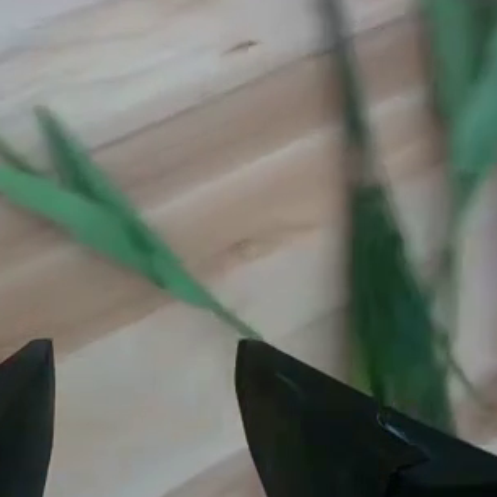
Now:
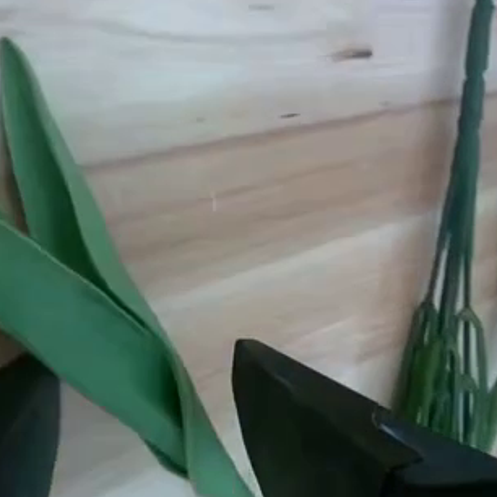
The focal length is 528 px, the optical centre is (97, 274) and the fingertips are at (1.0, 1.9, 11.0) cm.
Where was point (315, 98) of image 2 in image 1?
[221, 79]
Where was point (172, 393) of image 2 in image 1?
[143, 245]
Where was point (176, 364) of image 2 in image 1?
[147, 229]
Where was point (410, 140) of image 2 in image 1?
[303, 82]
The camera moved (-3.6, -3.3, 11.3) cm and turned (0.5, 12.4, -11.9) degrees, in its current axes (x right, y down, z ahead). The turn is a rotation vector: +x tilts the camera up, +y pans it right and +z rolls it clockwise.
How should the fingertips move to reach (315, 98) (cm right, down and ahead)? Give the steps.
In image 1: (221, 79)
Lens distortion: small
Without the rotation = (221, 79) rotated by (-0.5, -12.4, 11.9) degrees = (140, 108)
Shift in x = 140 - 315 = -175 px
Pixels from centre = 140 - 97 = 43 px
Depth = (focal length * move right - pixels from centre * move ahead) / shift = (528 * (-3.6) - 43 * 11.3) / (-175) = (-1900.8 - 485.9) / (-175) = -2386.7 / (-175) = 13.6 cm
Right of the camera = (x - centre x) * depth / focal length = (315 - 97) * 13.6 / 528 = 5.6 cm
Down from the camera = (y - centre y) * depth / focal length = (98 - 274) * 13.6 / 528 = -4.5 cm
Offset = (right, down, depth) - fingertips = (5.6, -4.5, 13.6) - (1.0, 1.9, 11.0) = (4.6, -6.4, 2.6) cm
If I closed now, would that point be between the fingertips? no
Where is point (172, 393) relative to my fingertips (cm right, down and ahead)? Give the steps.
In image 1: (143, 245)
Lens distortion: small
Without the rotation = (143, 245) rotated by (-0.5, -12.4, 11.9) degrees = (34, 248)
Shift in y = 248 - 393 = -145 px
Pixels from centre = 248 - 274 = -26 px
Depth = (focal length * move down - pixels from centre * move ahead) / shift = (528 * (-3.3) - (-26) * 11.3) / (-145) = (-1742.4 - (-293.8)) / (-145) = -1448.6 / (-145) = 10.0 cm
Right of the camera = (x - centre x) * depth / focal length = (172 - 97) * 10.0 / 528 = 1.4 cm
Down from the camera = (y - centre y) * depth / focal length = (393 - 274) * 10.0 / 528 = 2.3 cm
Offset = (right, down, depth) - fingertips = (1.4, 2.3, 10.0) - (1.0, 1.9, 11.0) = (0.4, 0.4, -1.0) cm
If I closed now, would that point be between the fingertips? yes
